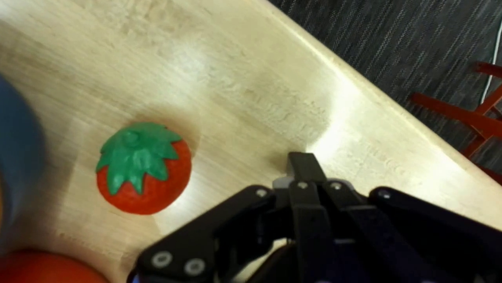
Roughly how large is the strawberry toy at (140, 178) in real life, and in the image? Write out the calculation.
True size ≈ 4.3 cm
Opposite edges: (132, 213), (155, 123)
Size in pixels = √((155 - 132)² + (213 - 123)²) = 93 px
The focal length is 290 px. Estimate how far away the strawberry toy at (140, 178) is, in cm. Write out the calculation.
Distance = focal length × true size / size in pixels = 290 × 4.3 / 93 = 13.4 cm
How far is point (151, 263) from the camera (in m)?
0.08
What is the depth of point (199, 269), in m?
0.09
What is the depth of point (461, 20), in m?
1.14
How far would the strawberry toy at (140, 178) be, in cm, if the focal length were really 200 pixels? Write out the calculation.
Distance = focal length × true size / size in pixels = 200 × 4.3 / 93 = 9.2 cm
